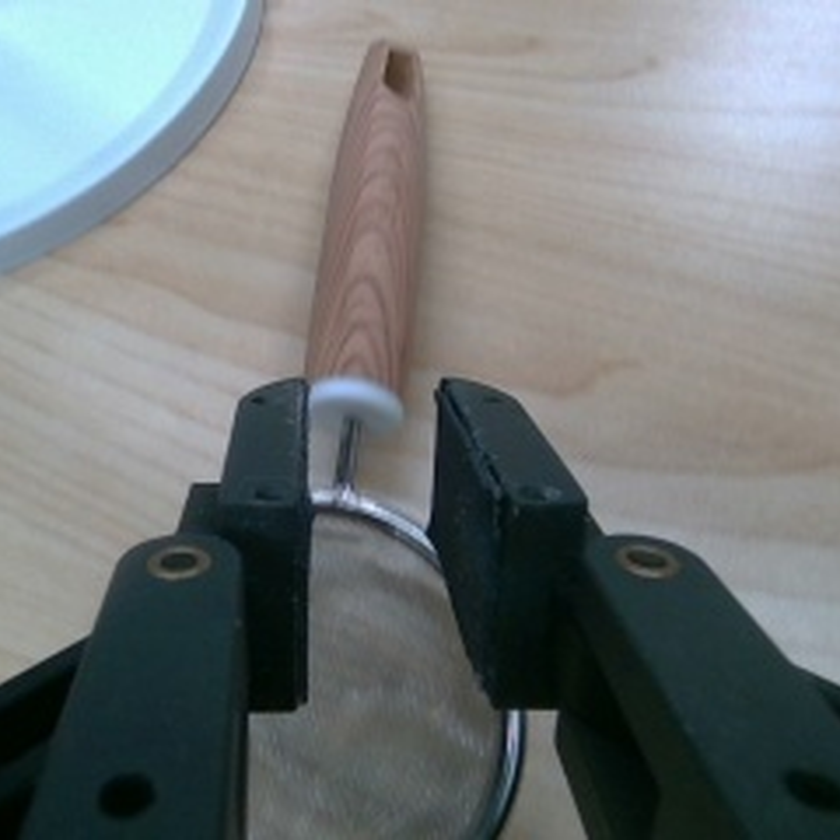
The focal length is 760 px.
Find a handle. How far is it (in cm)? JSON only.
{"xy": [372, 225], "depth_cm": 17.2}
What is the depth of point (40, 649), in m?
0.160
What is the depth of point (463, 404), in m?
0.097
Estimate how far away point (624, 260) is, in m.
0.181
